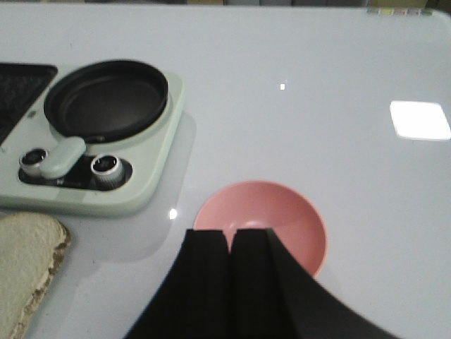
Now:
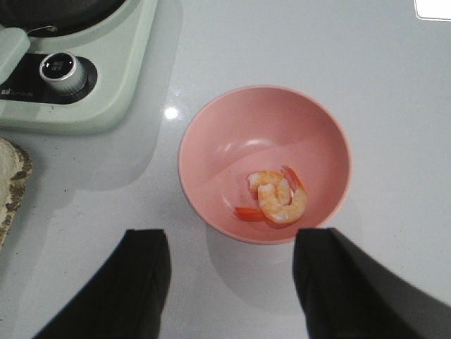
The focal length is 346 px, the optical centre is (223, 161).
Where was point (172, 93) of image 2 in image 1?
[185, 187]
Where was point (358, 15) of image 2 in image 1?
[330, 134]
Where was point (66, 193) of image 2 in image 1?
[94, 265]
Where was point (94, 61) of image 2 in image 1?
[131, 161]
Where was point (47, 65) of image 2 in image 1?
[97, 163]
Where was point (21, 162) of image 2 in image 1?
[64, 235]
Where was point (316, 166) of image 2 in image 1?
[299, 244]
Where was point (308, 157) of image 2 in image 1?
[293, 238]
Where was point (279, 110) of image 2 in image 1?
[269, 200]
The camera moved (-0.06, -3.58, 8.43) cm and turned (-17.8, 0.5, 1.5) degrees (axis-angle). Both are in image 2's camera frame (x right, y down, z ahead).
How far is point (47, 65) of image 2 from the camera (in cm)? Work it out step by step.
Same point in image 1: (97, 163)
Lens distortion: small
Corrected for the turn = (97, 163) rotated by (17.8, -0.5, -1.5) degrees = (86, 56)
Parallax in x = 86 - 47 = 39 px
Pixels from centre = 86 - 223 = -137 px
Depth = (focal length * move right - pixels from centre * move ahead) / parallax = (346 * (-0.06) - (-137) * 8.43) / 39 = (-20.76 - (-1154.91)) / 39 = 1134.15 / 39 = 29.1 cm
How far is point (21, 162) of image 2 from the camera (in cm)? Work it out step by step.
Same point in image 1: (64, 235)
Lens distortion: small
Corrected for the turn = (64, 235) rotated by (17.8, -0.5, -1.5) degrees = (64, 130)
Parallax in x = 64 - 21 = 43 px
Pixels from centre = 64 - 223 = -159 px
Depth = (focal length * move right - pixels from centre * move ahead) / parallax = (346 * (-0.06) - (-159) * 8.43) / 43 = (-20.76 - (-1340.37)) / 43 = 1319.61 / 43 = 30.7 cm
